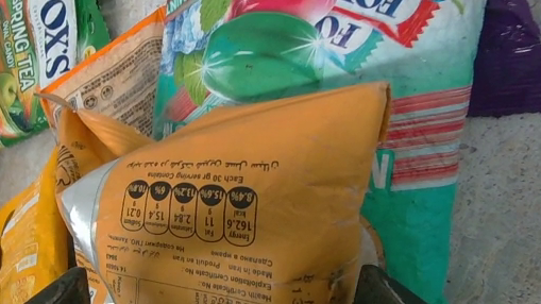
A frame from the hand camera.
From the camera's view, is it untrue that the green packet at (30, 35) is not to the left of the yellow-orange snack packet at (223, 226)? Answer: yes
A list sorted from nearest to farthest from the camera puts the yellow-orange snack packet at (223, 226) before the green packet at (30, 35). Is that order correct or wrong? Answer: correct
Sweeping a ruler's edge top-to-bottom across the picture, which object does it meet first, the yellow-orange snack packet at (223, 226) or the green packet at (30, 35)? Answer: the green packet
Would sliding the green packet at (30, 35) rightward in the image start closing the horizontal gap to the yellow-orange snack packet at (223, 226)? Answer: yes
